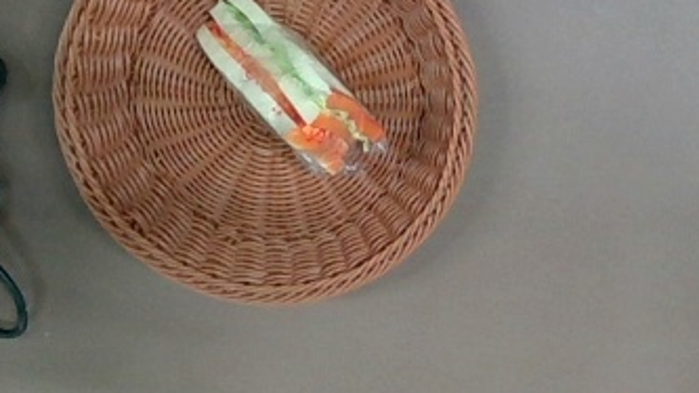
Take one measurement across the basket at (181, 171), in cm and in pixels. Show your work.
Actual size ≈ 29.2 cm
Edge pixels: (55, 98), (475, 98)
Apparent size = 475 - 55 = 420 px
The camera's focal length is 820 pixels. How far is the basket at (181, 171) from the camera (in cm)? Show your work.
Depth = focal length · actual size / apparent size = 820 · 29.2 / 420 = 57.0 cm
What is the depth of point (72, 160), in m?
0.57
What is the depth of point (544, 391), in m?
0.68
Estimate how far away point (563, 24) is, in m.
0.62
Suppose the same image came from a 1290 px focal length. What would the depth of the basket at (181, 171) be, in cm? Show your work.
Depth = focal length · actual size / apparent size = 1290 · 29.2 / 420 = 89.7 cm
